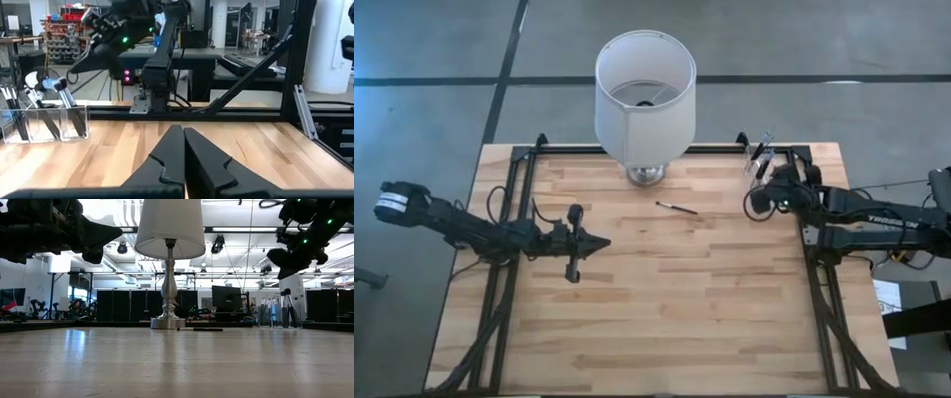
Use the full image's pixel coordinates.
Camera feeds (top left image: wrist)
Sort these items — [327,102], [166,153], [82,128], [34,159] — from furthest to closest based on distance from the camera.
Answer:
[327,102]
[82,128]
[34,159]
[166,153]

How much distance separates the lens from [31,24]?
4.382m

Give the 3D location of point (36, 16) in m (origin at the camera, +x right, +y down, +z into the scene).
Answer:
(-2.578, -1.524, 4.345)

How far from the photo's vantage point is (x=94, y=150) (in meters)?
0.504

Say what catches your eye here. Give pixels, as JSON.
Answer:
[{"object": "clear cup", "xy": [44, 120]}]

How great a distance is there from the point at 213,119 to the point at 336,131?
0.335 meters

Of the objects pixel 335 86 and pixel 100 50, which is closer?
pixel 100 50

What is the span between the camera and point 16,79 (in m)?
3.535

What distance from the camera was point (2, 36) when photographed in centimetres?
368.6

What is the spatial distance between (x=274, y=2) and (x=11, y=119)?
4.510 metres

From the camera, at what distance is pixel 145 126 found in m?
0.638

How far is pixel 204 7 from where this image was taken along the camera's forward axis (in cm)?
95.0

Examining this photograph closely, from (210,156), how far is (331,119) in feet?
2.428

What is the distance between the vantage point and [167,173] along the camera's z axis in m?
0.065

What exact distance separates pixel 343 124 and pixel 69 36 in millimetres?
4590

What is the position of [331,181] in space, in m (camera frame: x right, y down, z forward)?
(0.263, 0.140, 0.437)

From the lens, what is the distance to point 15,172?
418mm

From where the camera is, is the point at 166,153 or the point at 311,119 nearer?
the point at 166,153
